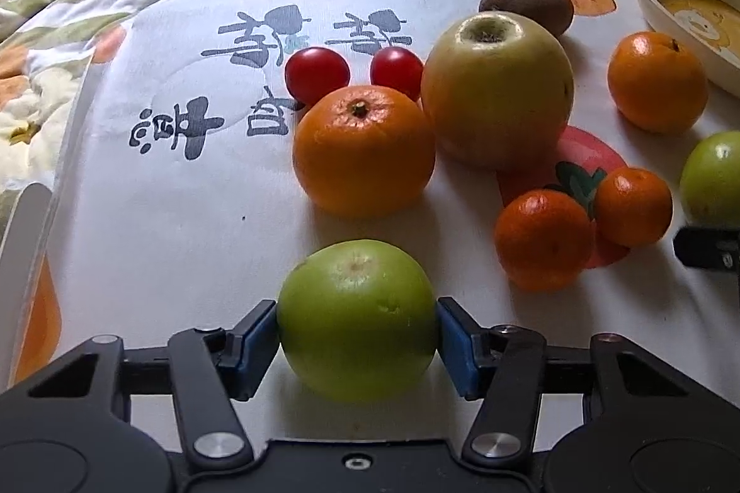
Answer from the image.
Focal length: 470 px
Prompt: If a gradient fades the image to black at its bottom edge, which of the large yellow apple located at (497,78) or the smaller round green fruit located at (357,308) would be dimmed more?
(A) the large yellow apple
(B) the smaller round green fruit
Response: (B)

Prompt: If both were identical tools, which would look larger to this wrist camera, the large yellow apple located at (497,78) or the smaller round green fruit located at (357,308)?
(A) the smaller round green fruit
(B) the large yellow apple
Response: (A)

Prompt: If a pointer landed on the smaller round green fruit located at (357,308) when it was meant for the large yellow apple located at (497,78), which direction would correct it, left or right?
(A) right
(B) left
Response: (A)

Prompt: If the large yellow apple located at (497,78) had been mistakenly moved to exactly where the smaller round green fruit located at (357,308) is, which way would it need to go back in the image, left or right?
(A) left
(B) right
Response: (B)

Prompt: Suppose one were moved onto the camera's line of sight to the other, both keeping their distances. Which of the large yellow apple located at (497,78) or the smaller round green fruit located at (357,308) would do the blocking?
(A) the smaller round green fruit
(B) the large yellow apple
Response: (A)

